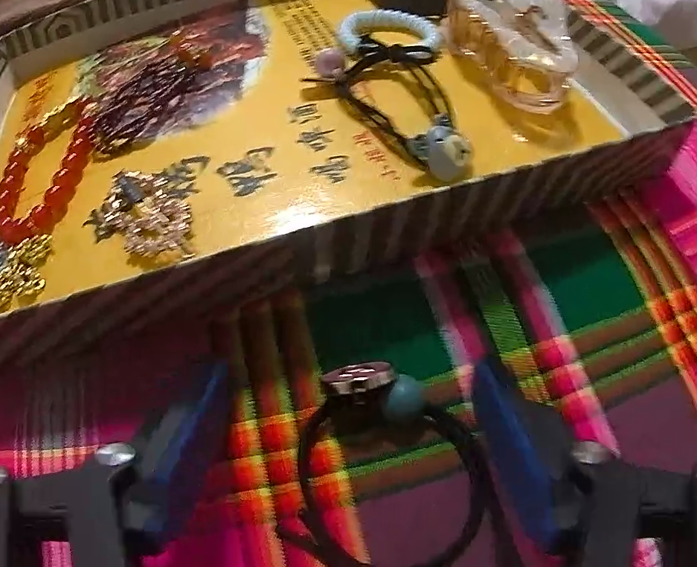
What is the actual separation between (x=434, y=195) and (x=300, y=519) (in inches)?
3.61

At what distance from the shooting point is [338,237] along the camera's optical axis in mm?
119

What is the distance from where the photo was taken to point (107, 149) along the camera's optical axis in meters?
0.172

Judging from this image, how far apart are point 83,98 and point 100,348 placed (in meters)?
0.137

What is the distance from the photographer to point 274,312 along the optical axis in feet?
0.454

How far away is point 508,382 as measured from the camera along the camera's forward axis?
0.101m

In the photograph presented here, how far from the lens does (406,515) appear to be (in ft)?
0.348

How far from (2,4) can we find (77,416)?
642 mm

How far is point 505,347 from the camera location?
131 mm

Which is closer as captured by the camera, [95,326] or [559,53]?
[95,326]

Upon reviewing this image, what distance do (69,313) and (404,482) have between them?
0.323ft

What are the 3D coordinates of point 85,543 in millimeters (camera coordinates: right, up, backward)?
(-40, -41, -54)

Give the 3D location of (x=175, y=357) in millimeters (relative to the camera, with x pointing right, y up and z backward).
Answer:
(-52, -23, -130)

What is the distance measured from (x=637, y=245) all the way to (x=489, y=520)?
0.376 ft

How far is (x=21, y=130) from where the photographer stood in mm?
193

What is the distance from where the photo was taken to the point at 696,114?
14.1cm

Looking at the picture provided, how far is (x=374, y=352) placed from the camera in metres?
0.131

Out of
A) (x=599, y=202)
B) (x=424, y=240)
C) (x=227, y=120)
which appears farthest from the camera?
(x=227, y=120)

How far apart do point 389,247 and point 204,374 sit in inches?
2.50

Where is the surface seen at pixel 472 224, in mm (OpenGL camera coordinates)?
(39, 18, -140)

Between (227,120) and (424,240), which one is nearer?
(424,240)

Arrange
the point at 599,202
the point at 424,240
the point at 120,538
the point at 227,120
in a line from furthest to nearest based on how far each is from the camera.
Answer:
the point at 227,120 > the point at 599,202 > the point at 424,240 > the point at 120,538

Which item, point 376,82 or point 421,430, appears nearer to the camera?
point 421,430
